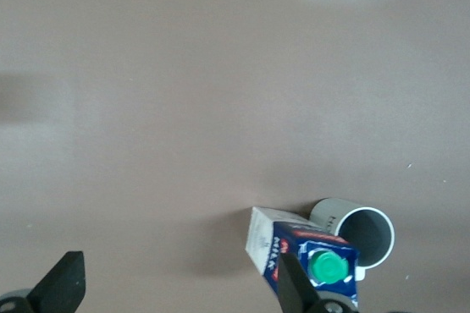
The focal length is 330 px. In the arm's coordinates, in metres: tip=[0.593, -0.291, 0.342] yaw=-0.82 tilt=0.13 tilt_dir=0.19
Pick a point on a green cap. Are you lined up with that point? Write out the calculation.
Green cap: at (329, 267)
Going straight down, the gripper lands at: (180, 193)
Gap right in the image ≈ 0.146 m
Gap up in the image ≈ -0.055 m
Image right, in the arm's axes = (cos(yaw), sin(yaw)) = (cos(-0.82), sin(-0.82)) = (0.682, -0.731)
Image up, in the arm's axes = (-sin(yaw), cos(yaw)) = (0.731, 0.682)
Move = gap right × image right + gap up × image up = 0.146 × (0.682, -0.731) + (-0.055) × (0.731, 0.682) = (0.059, -0.144) m
New position = tip + move = (0.593, -0.291) + (0.059, -0.144) = (0.652, -0.435) m
Distance to move = √(0.059² + (-0.144)²) = 0.156 m
Lined up (within 0.02 m)? 0.156 ≥ 0.02, so no
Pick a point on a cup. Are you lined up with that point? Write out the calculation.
Cup: at (363, 225)
Going straight down, the gripper lands at: (180, 193)
Gap right in the image ≈ 0.276 m
Gap up in the image ≈ -0.054 m
Image right, in the arm's axes = (cos(yaw), sin(yaw)) = (cos(-0.82), sin(-0.82)) = (0.682, -0.731)
Image up, in the arm's axes = (-sin(yaw), cos(yaw)) = (0.731, 0.682)
Move = gap right × image right + gap up × image up = 0.276 × (0.682, -0.731) + (-0.054) × (0.731, 0.682) = (0.149, -0.239) m
New position = tip + move = (0.593, -0.291) + (0.149, -0.239) = (0.742, -0.530) m
Distance to move = √(0.149² + (-0.239)²) = 0.282 m
Lined up (within 0.02 m)? 0.282 ≥ 0.02, so no
